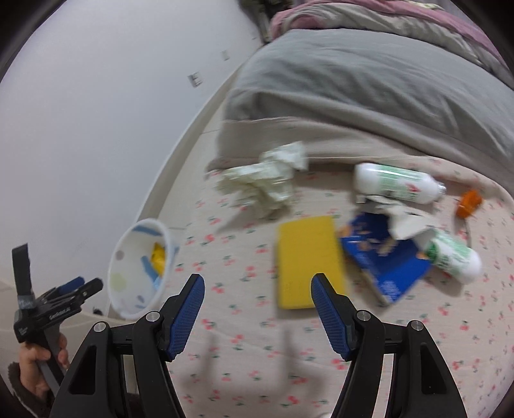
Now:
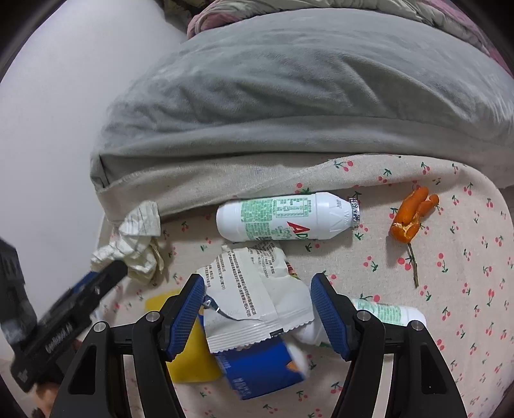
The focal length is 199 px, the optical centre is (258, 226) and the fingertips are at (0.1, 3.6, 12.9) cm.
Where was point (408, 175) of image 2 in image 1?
[468, 179]
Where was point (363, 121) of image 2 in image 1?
[447, 138]
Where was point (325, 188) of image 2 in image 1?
[425, 172]
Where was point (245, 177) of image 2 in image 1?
[380, 149]
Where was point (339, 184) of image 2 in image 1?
[432, 172]
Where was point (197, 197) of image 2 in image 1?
[343, 152]
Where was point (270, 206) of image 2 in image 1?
[396, 171]
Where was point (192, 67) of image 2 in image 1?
[349, 62]
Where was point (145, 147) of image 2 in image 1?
[313, 101]
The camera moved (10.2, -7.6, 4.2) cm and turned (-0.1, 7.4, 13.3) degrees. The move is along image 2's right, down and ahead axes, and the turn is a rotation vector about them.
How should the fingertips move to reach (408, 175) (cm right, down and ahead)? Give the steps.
Match in image 1: (468, 179)
Lens distortion: too large to triangulate
Depth ≈ 13.1 cm
Right of the camera ≈ 12.9 cm
Down from the camera ≈ -4.4 cm
From the fingertips = (right, down, depth) - fingertips = (12.9, -4.4, 13.1) - (0.1, 3.6, 12.9) = (12.8, -8.0, 0.2) cm
Is that point where the fingertips would close? no
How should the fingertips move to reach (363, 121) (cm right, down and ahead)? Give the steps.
Match in image 1: (447, 138)
Lens distortion: too large to triangulate
Depth ≈ 13.2 cm
Right of the camera ≈ 8.8 cm
Down from the camera ≈ -8.8 cm
From the fingertips = (right, down, depth) - fingertips = (8.8, -8.8, 13.2) - (0.1, 3.6, 12.9) = (8.7, -12.4, 0.3) cm
Is that point where the fingertips would close? no
